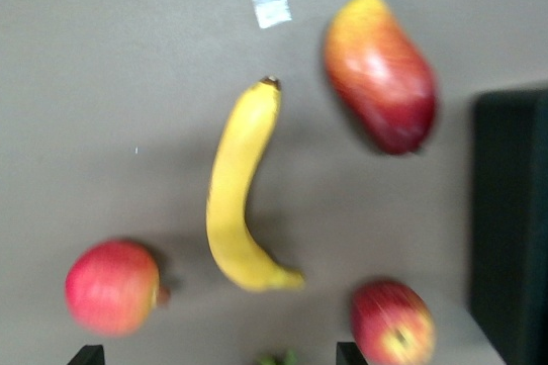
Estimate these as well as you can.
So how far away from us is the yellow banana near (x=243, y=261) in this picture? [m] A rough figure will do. Approximately 0.34 m
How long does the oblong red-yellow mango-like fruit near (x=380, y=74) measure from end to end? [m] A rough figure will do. Approximately 0.11 m
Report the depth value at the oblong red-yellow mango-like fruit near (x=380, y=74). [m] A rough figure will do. Approximately 0.27 m
